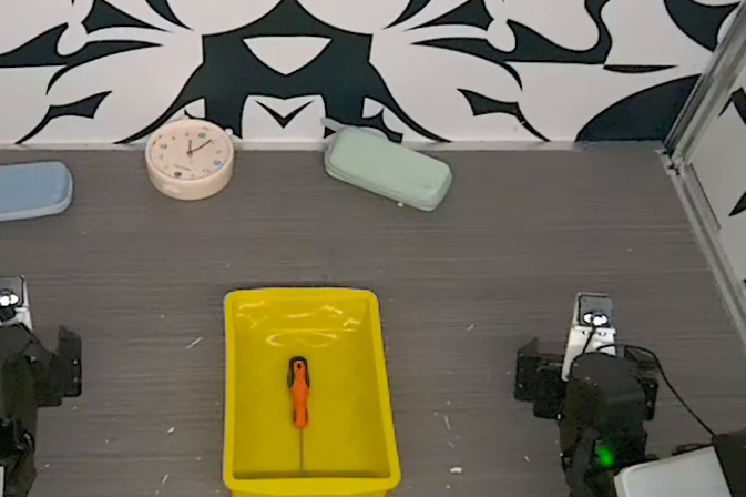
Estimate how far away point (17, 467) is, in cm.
71.0
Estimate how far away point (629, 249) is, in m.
1.125
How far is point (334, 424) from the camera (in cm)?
94.5
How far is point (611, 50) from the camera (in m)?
1.156
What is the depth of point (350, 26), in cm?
113.3
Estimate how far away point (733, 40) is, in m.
1.116
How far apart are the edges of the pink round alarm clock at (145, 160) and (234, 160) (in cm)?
12.6
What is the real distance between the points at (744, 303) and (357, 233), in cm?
52.3
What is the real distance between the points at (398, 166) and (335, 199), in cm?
10.5
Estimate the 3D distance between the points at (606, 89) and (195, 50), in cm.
58.8
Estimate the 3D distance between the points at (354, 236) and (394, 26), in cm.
29.0
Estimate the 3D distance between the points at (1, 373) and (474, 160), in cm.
79.2
